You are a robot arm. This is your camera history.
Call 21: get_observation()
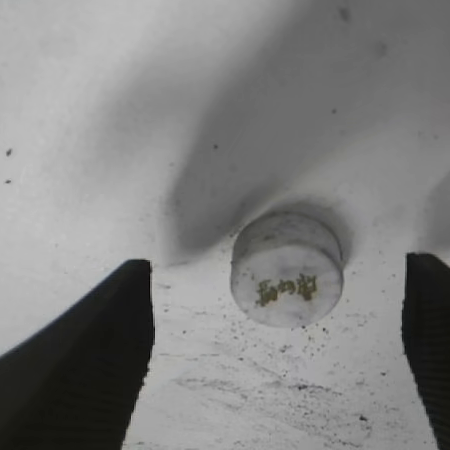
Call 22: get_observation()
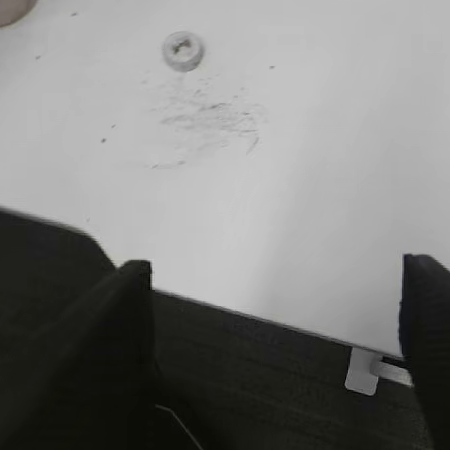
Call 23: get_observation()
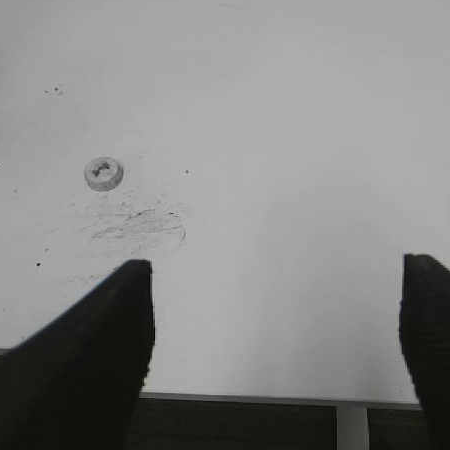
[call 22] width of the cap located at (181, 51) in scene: 3.1 cm
